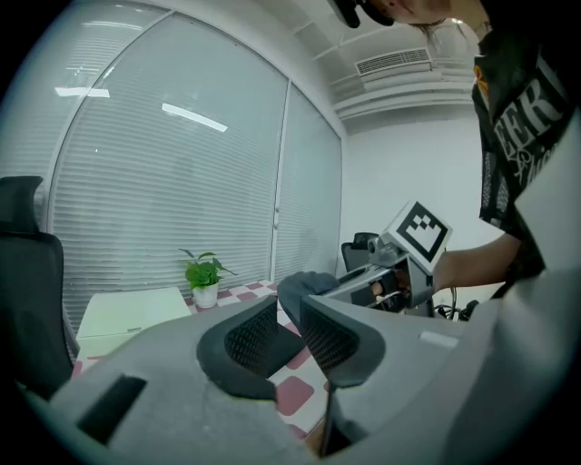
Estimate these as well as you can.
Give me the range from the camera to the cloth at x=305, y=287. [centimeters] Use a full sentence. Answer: The camera sees the cloth at x=305, y=287 at a depth of 16 cm.
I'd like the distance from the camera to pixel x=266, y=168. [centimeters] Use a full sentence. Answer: The depth of pixel x=266, y=168 is 78 cm.
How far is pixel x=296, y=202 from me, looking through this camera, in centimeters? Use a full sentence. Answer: Pixel x=296, y=202 sits 100 cm from the camera.
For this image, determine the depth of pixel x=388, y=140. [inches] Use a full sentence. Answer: The depth of pixel x=388, y=140 is 54 in.
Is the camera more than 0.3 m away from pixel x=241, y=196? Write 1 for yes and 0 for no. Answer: 1
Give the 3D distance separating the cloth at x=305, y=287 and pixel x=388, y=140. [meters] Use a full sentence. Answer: The segment joining the cloth at x=305, y=287 and pixel x=388, y=140 has a length of 2.15 m.
